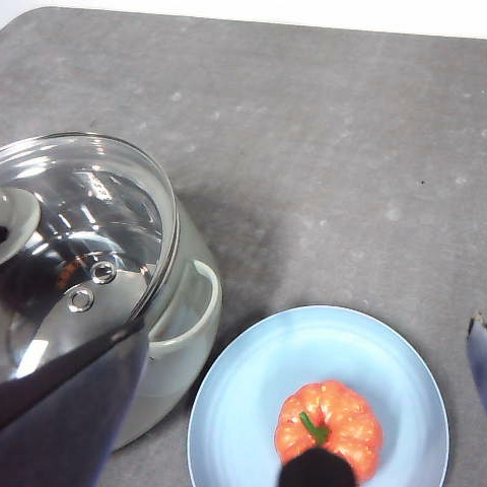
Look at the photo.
The planar move that aligns the end effector with the blue plate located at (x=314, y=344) is 5 millimetres right and 161 millimetres down.
In the left-right direction, the lid is displaced from the claw by 216 millimetres left.
Only counting the approach direction, the lid is forward of the fingertip plane by 289 millimetres.
